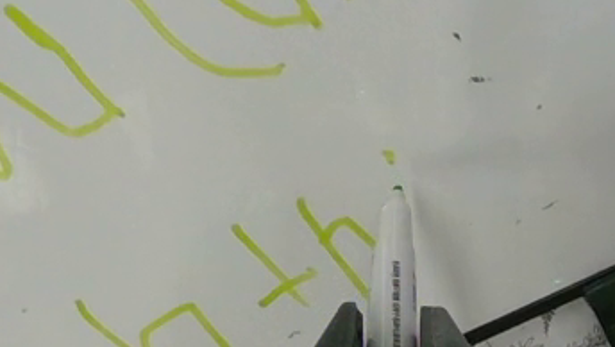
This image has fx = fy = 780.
Operator: At what distance from the camera does the point at x=496, y=183 appear in centimetres? No need to be exact. Tell me briefly.
Robot: 23 centimetres or so.
Operator: At what distance from the camera does the point at x=283, y=22 appear in centimetres? No need to be exact. Tell me briefly.
Robot: 22 centimetres or so.
Operator: At what distance from the camera does the point at x=306, y=31 appear in centimetres? No need to be exact. Tell me briefly.
Robot: 22 centimetres or so.
Operator: At what distance from the camera does the point at x=417, y=322 appear in centimetres? No need to be exact. Tell me briefly.
Robot: 14 centimetres or so.
Operator: At what distance from the camera does the point at x=301, y=269 appear in centimetres? No need to be exact. Tell me briefly.
Robot: 25 centimetres or so.
Operator: At what distance from the camera does the point at x=49, y=163 appear in centimetres? No need to be exact. Tell me briefly.
Robot: 24 centimetres or so.
Operator: Find the depth of the point at x=179, y=108. In centimetres, please. No need to be exact. Tell me briefly.
Robot: Roughly 23 centimetres from the viewpoint.
